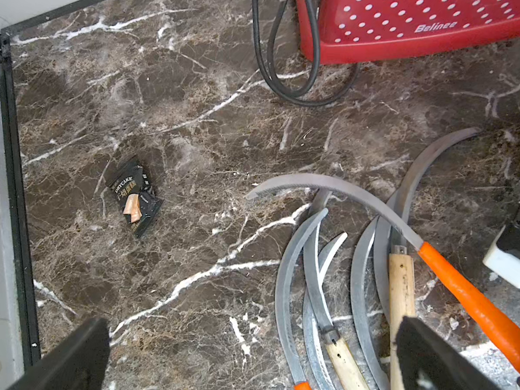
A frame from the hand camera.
Q: How long would the small black snack packet be if I held it up to a ruler, in centimeters? No need to be exact. Answer in a sentence.
A: That's around 8 cm.
